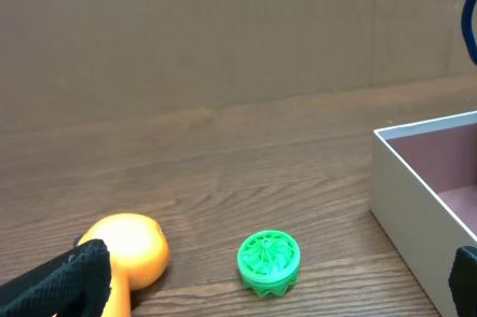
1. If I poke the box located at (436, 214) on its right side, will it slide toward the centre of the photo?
Yes
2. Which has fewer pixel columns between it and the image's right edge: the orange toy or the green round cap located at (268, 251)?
The green round cap
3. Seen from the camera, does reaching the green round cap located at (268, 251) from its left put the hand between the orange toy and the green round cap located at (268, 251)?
Yes
